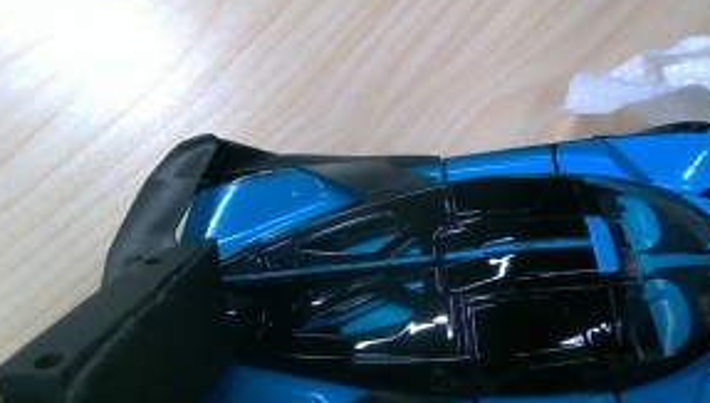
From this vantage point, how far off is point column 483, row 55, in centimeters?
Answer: 16.9 centimeters
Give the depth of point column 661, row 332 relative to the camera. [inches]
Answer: 3.3 inches
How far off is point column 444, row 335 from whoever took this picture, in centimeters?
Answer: 9.2 centimeters
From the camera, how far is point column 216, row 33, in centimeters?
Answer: 18.7 centimeters
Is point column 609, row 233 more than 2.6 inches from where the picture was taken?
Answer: yes
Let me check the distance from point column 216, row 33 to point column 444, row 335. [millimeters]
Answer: 137 millimeters
